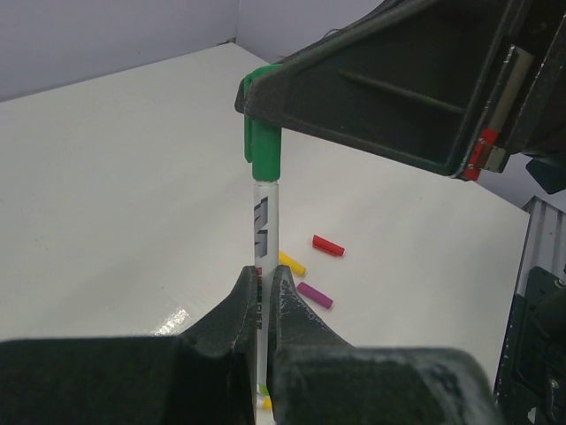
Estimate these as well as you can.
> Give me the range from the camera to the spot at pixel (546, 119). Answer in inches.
Around 6 inches
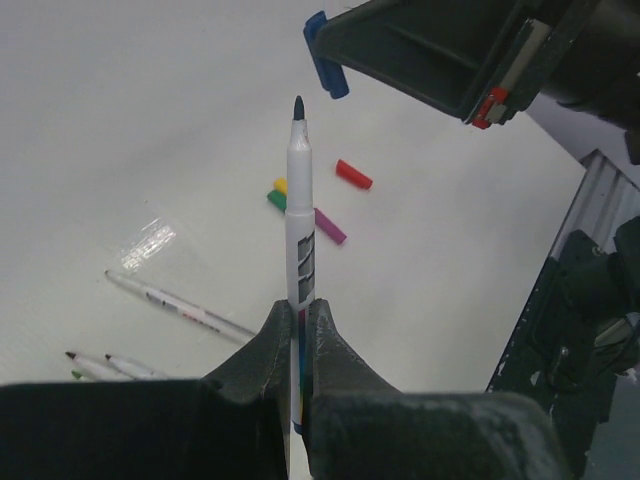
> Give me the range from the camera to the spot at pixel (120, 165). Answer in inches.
Around 12 inches
